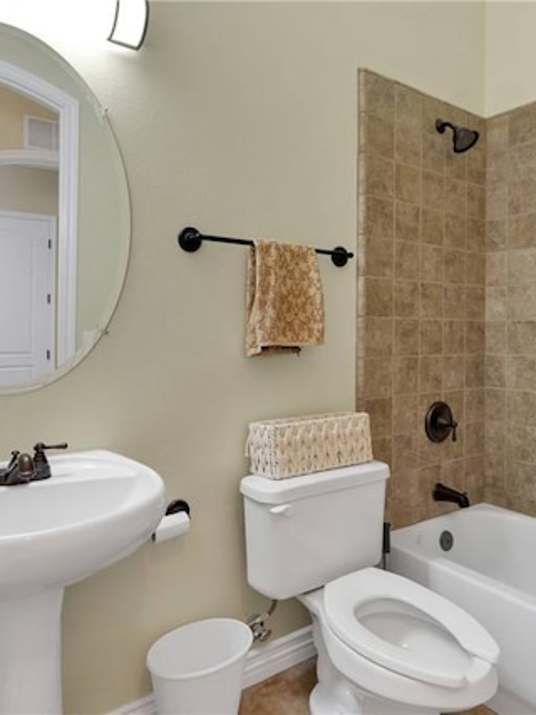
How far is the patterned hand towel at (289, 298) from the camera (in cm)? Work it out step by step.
Edges: (284, 242), (284, 349)
True size ≈ 34.8 cm
Size in the image = 349 − 242 = 107 px
Focal length ≈ 530 px
Distance from the camera = focal length × true size ÷ size in the image = 530 × 34.8 ÷ 107 = 172.4 cm
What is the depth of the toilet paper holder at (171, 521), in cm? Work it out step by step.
Edges: (182, 499), (159, 543)
True size ≈ 14.0 cm
Size in the image = √((182 − 159)² + (543 − 499)²) = 50 px
Distance from the camera = focal length × true size ÷ size in the image = 530 × 14.0 ÷ 50 = 148.4 cm
